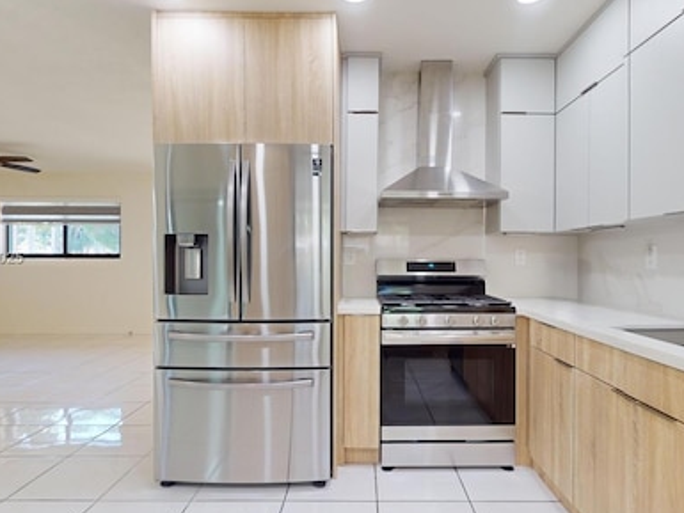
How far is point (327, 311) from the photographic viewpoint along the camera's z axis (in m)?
2.30

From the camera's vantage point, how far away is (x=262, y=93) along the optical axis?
2.39m

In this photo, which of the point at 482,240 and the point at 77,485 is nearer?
the point at 77,485

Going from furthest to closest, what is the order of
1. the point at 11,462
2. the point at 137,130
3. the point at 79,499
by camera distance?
the point at 137,130 → the point at 11,462 → the point at 79,499

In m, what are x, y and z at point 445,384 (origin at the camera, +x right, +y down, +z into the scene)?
(0.58, 0.71, 2.44)

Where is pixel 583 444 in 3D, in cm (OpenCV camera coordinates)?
(100, 78, 179)

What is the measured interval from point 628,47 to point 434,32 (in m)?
1.02

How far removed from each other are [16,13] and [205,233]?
5.31 ft

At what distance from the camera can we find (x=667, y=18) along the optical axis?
1723 mm

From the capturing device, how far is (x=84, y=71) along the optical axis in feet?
10.8

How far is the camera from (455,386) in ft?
8.01

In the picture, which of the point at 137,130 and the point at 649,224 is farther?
the point at 137,130

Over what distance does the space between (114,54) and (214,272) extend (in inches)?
69.6

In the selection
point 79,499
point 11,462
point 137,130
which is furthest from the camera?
point 137,130

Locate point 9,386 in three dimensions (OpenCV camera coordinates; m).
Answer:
(-3.08, 1.21, 4.34)

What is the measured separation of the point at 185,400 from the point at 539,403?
1796mm

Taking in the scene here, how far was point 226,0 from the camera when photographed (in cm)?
230

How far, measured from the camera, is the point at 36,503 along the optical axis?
223 cm

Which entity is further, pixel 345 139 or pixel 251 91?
pixel 345 139

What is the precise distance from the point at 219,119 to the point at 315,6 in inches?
30.1

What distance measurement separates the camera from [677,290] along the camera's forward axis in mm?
2071

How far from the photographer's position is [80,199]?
22.8 ft

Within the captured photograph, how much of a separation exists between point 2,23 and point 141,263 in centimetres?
470
